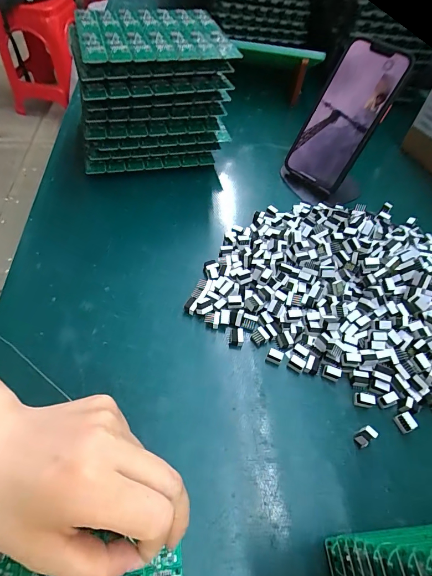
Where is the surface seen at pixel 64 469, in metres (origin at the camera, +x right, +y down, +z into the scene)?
(-0.067, 0.080, 0.146)

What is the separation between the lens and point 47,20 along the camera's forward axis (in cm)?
132.4

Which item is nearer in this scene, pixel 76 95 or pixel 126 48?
pixel 126 48

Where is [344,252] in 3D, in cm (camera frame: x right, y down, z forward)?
(12.0, -3.3, 30.9)

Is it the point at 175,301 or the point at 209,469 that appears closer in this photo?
the point at 209,469

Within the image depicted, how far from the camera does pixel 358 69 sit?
374 millimetres

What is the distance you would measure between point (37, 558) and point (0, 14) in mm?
1825

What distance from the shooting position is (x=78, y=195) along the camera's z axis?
14.60 inches

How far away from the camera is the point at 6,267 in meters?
1.168

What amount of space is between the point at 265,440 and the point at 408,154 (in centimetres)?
46.4

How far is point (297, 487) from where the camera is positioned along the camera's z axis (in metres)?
0.225

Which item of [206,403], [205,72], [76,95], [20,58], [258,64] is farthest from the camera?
[20,58]

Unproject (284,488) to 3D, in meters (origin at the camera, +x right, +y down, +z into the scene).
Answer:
(0.046, 0.136, 0.224)

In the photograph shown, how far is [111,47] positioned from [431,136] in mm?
412

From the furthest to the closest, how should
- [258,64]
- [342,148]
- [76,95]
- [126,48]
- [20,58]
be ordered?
[20,58] > [258,64] > [76,95] > [342,148] > [126,48]

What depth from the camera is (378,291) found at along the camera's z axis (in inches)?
11.55

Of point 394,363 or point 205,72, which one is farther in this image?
point 205,72

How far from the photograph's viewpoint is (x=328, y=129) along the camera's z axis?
0.385 meters

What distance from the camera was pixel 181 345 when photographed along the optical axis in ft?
0.914

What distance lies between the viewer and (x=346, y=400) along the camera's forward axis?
0.262 meters

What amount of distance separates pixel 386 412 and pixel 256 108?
47.1 centimetres

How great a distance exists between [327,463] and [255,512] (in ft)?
0.201

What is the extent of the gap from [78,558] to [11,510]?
3.9cm
